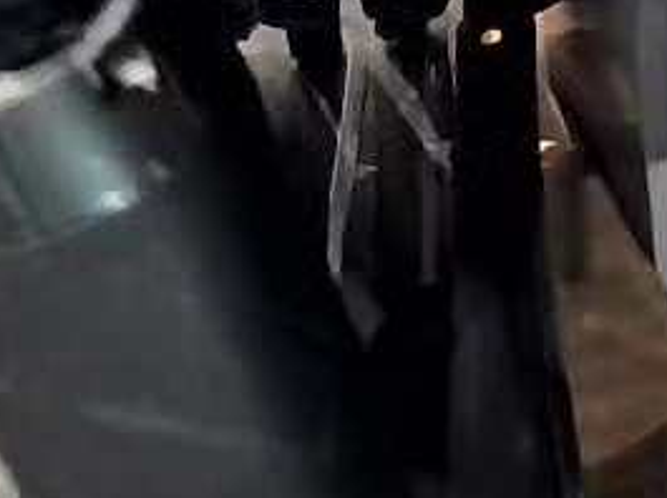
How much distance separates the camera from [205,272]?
0.221ft

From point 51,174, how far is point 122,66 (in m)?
0.010

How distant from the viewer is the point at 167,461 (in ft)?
0.243

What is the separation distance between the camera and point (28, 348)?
0.065 meters

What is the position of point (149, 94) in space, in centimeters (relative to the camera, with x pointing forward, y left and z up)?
(6.0, 1.5, 1.3)

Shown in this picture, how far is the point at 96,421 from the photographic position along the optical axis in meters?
0.070

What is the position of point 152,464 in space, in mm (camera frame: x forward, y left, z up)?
(74, 17, -20)

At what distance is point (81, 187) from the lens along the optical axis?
6.0cm

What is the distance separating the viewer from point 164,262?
0.214 feet

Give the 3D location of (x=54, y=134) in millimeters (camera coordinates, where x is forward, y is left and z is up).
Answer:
(58, 21, 9)

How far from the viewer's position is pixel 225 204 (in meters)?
0.067

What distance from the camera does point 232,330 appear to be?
0.232ft

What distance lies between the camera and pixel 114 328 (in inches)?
2.60
